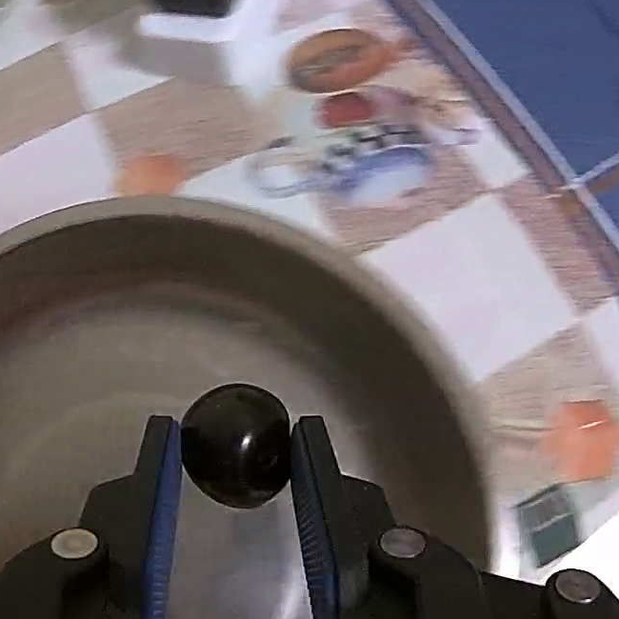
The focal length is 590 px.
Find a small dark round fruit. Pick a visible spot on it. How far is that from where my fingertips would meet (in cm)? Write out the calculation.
Where the fingertips would meet: pixel (233, 446), depth ≈ 12.9 cm
Small dark round fruit: pixel (233, 427), depth ≈ 11.6 cm
Forward = object depth − fingertip depth = 11.6 − 12.9 = -1.3 cm
Right of the fingertips ≈ 0.0 cm
Down from the fingertips ≈ -0.8 cm
Distance = √(forward² + right² + down²) = √((-1.3)² + 0.0² + (-0.8)²) = 1.5 cm
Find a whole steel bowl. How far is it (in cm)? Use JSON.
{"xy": [11, 392], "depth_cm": 21.0}
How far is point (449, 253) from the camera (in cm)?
20.9
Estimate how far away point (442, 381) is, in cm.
16.0
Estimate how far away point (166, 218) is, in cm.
19.6
